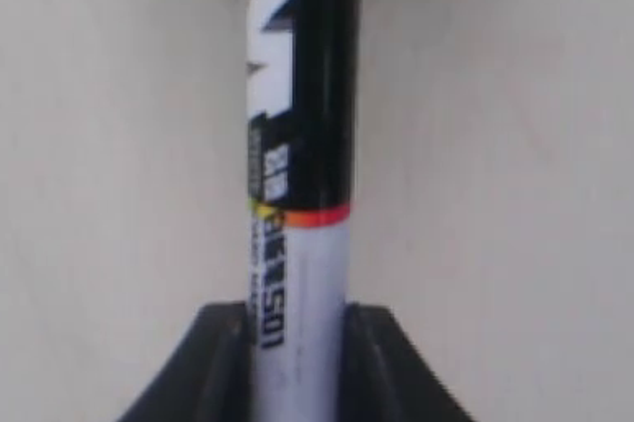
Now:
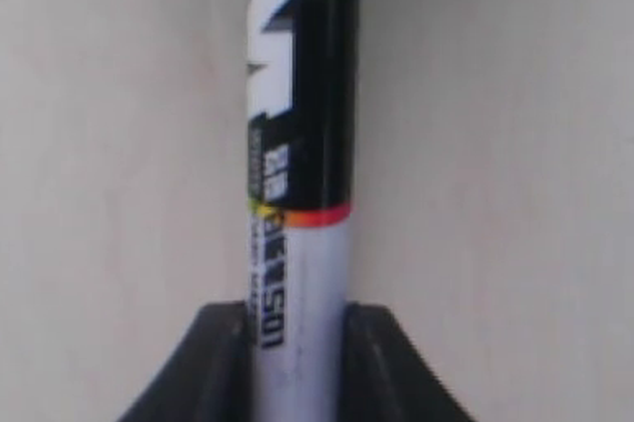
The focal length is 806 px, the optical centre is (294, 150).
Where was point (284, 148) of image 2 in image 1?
moved
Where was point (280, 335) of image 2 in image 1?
moved
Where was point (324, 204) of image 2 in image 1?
moved
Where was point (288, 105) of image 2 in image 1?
moved
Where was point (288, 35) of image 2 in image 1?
moved
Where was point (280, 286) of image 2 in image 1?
moved
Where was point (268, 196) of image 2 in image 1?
moved
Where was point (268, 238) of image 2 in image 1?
moved
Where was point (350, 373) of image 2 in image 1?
on the gripper
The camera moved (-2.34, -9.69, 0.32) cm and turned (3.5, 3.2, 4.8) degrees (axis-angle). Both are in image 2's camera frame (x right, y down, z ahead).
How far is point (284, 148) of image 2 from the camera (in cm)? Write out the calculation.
Same point in image 1: it moved, so can't triangulate
Depth: about 9.7 cm
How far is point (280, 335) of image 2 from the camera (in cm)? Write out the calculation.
Same point in image 1: it moved, so can't triangulate
Depth: about 10.4 cm
